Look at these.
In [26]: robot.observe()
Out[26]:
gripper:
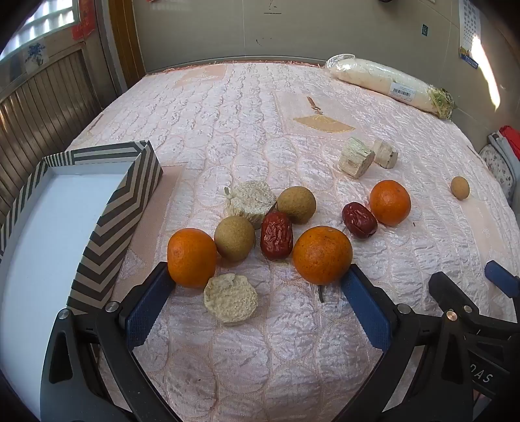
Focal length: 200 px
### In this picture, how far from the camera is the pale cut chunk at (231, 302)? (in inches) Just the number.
3.6

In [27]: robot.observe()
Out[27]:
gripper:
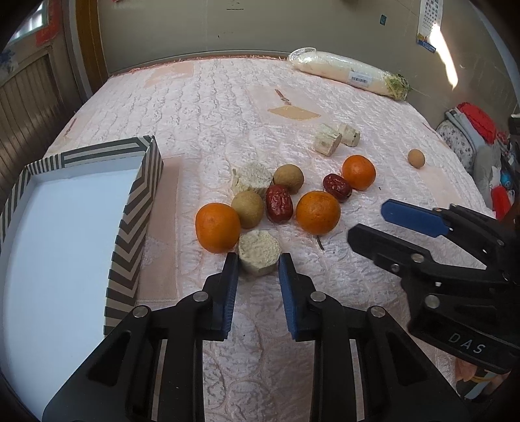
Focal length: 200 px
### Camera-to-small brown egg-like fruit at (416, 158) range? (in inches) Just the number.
8.2

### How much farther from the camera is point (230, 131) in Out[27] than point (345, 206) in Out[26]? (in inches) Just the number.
3.2

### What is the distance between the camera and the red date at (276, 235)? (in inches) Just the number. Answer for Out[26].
4.3

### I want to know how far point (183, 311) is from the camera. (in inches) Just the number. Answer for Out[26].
3.9

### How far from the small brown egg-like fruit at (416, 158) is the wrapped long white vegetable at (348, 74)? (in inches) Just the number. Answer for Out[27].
10.4

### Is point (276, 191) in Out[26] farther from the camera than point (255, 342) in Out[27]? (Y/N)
Y.

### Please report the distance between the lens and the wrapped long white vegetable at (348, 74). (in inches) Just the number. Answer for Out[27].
13.1

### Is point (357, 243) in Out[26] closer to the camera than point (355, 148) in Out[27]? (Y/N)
Y.

